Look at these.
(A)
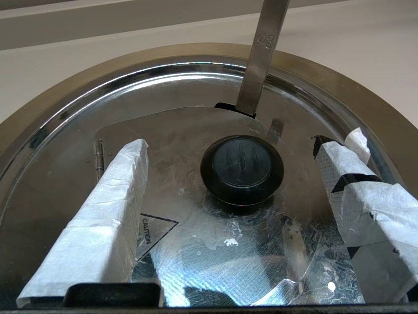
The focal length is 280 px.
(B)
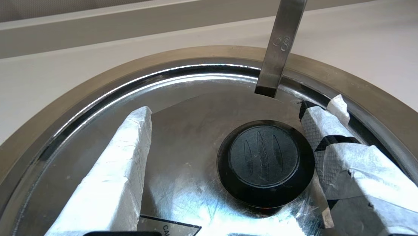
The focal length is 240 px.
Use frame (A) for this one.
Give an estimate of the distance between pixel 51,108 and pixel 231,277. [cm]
around 16.1 centimeters
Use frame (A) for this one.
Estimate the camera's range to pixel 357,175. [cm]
around 9.3 centimeters
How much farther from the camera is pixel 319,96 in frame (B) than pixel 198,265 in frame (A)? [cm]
5.5 centimeters
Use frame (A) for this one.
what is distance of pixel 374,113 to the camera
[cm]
around 18.5 centimeters
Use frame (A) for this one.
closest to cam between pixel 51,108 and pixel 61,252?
pixel 61,252
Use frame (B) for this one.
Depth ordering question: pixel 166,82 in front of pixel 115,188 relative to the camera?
no
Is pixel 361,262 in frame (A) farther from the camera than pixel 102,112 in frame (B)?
no
